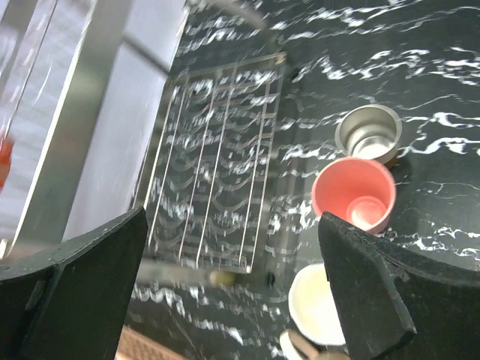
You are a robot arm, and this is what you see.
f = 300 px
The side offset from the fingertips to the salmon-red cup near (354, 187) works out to 16.4 centimetres right.
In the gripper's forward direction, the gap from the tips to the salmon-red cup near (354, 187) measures 17.1 centimetres.
